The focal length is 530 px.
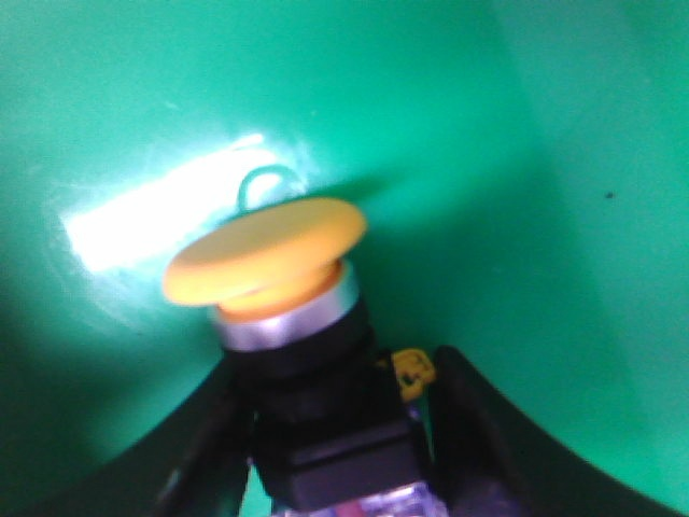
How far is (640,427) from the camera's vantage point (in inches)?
5.20

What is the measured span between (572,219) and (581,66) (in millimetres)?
32

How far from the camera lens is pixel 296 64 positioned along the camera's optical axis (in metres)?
0.107

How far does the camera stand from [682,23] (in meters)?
0.110

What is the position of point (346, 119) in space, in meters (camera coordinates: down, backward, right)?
(-0.026, -0.110, 0.001)

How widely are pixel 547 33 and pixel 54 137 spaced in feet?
0.334

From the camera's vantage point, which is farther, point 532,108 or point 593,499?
point 532,108

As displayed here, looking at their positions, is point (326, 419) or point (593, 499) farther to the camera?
point (326, 419)

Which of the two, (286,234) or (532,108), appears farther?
(532,108)

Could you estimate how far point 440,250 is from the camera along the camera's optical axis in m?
0.118

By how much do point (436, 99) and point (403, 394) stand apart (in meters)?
0.060

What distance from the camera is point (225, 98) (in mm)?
107

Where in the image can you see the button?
(265, 253)

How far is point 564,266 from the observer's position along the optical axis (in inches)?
4.77

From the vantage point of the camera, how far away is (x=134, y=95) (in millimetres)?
106

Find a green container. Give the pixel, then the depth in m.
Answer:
[571,150], 0.115 m

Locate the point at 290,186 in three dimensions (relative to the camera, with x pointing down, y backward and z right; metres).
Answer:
(-0.013, -0.112, -0.011)

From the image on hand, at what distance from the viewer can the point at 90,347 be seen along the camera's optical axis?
118mm
